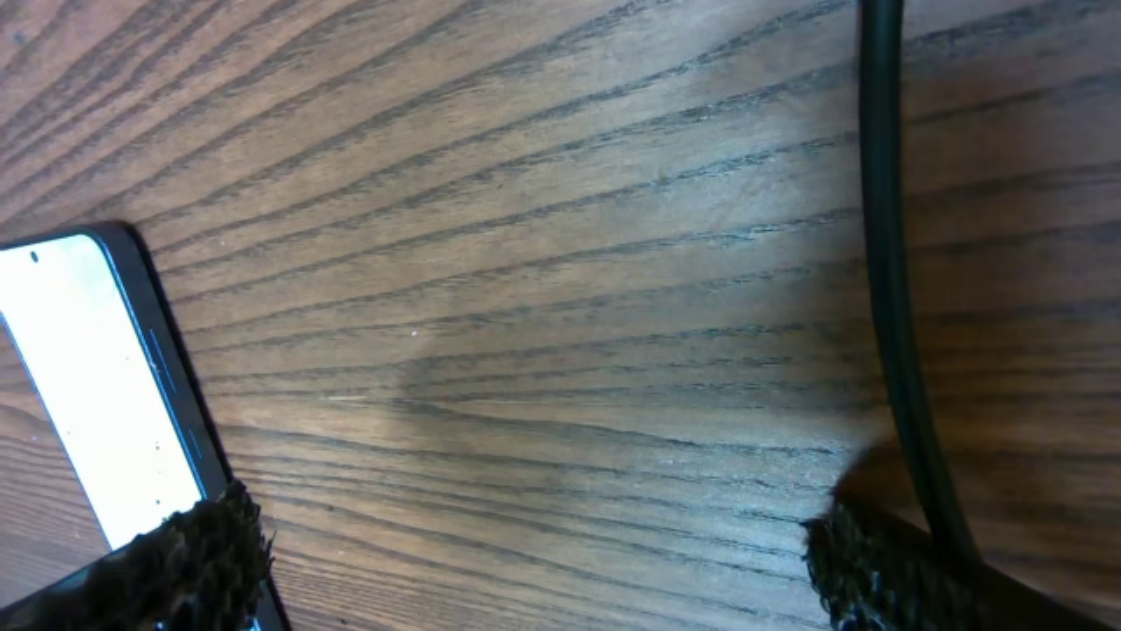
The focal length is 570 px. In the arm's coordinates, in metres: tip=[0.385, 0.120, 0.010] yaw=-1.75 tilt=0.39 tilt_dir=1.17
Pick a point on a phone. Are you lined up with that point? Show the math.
Phone: pixel (88, 323)
Going straight down, the gripper lands at: (596, 451)
Offset right in the picture: about -0.150 m
Offset up in the picture: about 0.007 m
Picture right, in the arm's axes = (cos(yaw), sin(yaw)) = (cos(-1.75), sin(-1.75)) = (-0.178, -0.984)
Picture up, in the arm's axes = (-sin(yaw), cos(yaw)) = (0.984, -0.178)
Move = offset right * picture right + offset up * picture up = -0.150 * (-0.178, -0.984) + 0.007 * (0.984, -0.178) = (0.034, 0.146) m
Goal = tip + move = (0.385, 0.120) + (0.034, 0.146) = (0.419, 0.266) m
Length of the move = sqrt(0.034^2 + 0.146^2) = 0.150 m
Lined up (within 0.02 m)? 0.150 >= 0.02, so no
